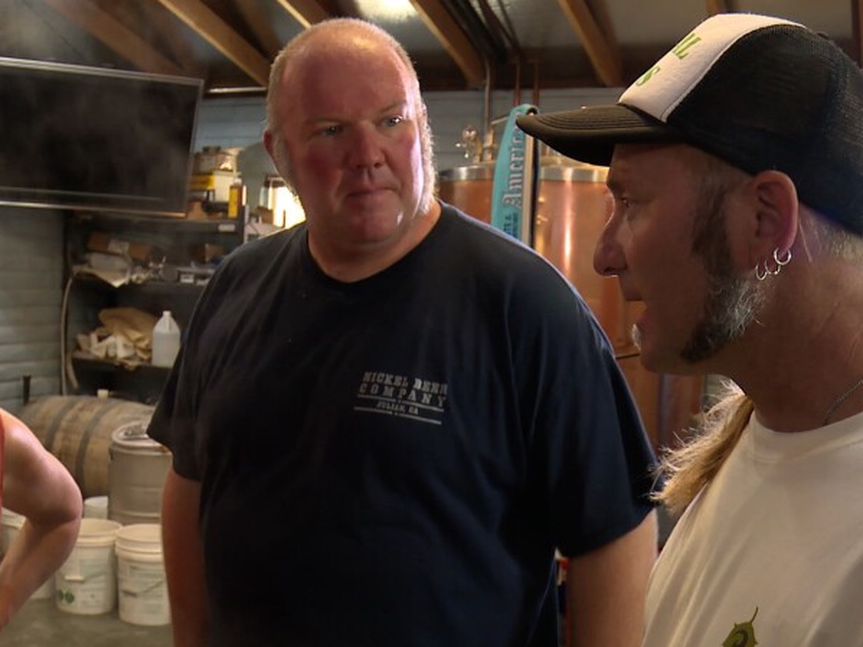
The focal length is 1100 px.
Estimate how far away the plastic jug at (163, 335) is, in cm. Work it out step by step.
Edges: (167, 310), (163, 367)
Real size ≈ 37.0 cm
Size in pixels = √((167 - 163)² + (367 - 310)²) = 57 px
Depth = focal length × real size / size in pixels = 1100 × 37.0 / 57 = 714.0 cm
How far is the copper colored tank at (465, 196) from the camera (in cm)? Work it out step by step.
Edges: (486, 163), (486, 223)
Real size ≈ 28.7 cm
Size in pixels = 223 - 163 = 60 px
Depth = focal length × real size / size in pixels = 1100 × 28.7 / 60 = 526.2 cm
